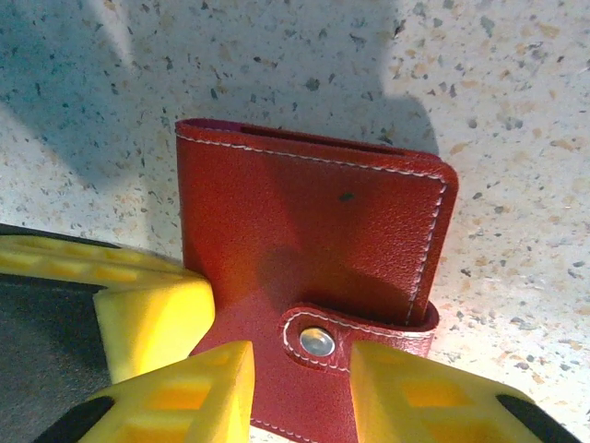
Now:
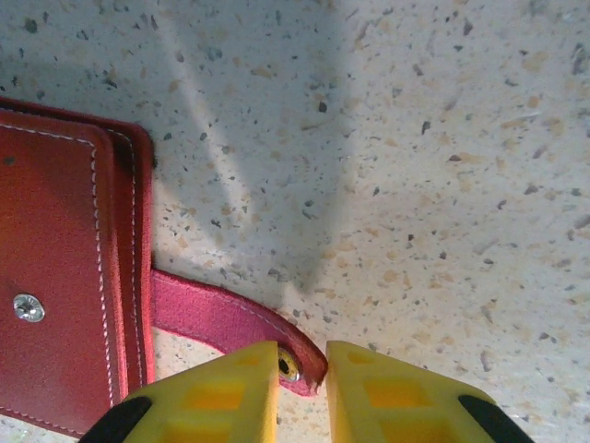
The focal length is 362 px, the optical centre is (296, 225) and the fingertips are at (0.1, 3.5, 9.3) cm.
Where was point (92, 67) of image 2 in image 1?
[370, 124]
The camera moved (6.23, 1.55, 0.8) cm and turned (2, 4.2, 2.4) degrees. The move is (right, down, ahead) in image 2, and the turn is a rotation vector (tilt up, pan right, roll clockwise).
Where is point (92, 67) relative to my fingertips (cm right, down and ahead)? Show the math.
Same point in image 1: (370, 124)
Lens distortion: small
Corrected for the turn = (370, 124) rotated by (-2, -4.2, -2.4) degrees = (338, 136)
Parallax in x = 338 - 92 = 246 px
Pixels from centre = 338 - 296 = 42 px
Depth = (focal length × move right - pixels from centre × move ahead) / parallax = (362 × 6.23 - 42 × 0.8) / 246 = (2255.26 - 33.6) / 246 = 2221.66 / 246 = 9.0 cm
Right of the camera = (x - centre x) × depth / focal length = (92 - 296) × 9.0 / 362 = -5.1 cm
Down from the camera = (y - centre y) × depth / focal length = (67 - 225) × 9.0 / 362 = -3.9 cm
Offset = (right, down, depth) - fingertips = (-5.1, -3.9, 9.0) - (0.1, 3.5, 9.3) = (-5.2, -7.4, -0.3) cm
Between the fingers? no
